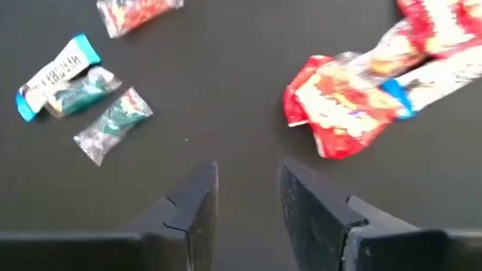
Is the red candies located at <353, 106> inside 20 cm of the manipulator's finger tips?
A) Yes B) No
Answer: A)
